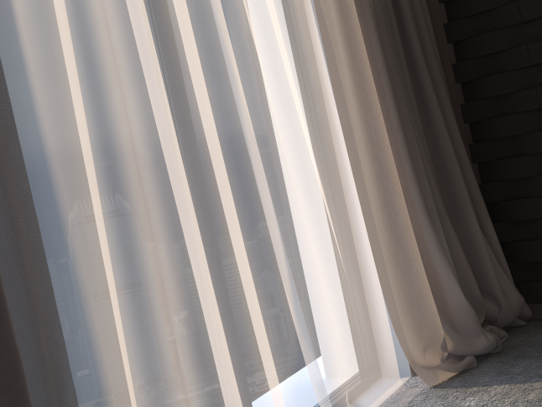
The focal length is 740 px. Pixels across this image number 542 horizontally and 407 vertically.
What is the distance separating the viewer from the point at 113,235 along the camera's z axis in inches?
76.2

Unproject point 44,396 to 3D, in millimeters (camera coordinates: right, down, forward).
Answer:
(-445, 380, 1539)

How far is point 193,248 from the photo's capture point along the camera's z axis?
6.68ft

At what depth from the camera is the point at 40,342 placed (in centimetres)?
155

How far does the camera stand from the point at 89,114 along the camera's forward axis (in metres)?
1.92

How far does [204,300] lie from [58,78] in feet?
2.29

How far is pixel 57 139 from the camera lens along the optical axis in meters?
1.77

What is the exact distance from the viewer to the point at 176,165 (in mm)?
2023

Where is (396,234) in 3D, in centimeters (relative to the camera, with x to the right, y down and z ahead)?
(50, 13, 295)

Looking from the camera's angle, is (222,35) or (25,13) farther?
(222,35)

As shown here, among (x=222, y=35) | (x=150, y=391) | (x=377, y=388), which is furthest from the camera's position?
(x=377, y=388)

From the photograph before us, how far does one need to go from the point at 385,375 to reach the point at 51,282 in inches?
65.3

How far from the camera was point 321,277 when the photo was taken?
264cm

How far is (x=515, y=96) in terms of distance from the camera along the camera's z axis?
10.9 feet

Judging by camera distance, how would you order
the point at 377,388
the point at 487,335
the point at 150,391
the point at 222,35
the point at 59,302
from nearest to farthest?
the point at 59,302 → the point at 150,391 → the point at 222,35 → the point at 377,388 → the point at 487,335

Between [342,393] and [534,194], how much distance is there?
1414 mm

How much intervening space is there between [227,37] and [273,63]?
31 cm

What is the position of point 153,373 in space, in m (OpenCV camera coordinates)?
(-0.30, 0.43, 1.96)

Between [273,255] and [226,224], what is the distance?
25cm

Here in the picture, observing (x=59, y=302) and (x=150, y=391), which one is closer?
(x=59, y=302)

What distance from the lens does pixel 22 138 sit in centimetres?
171

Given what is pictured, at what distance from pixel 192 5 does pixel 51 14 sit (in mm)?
592

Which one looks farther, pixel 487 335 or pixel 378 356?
pixel 487 335
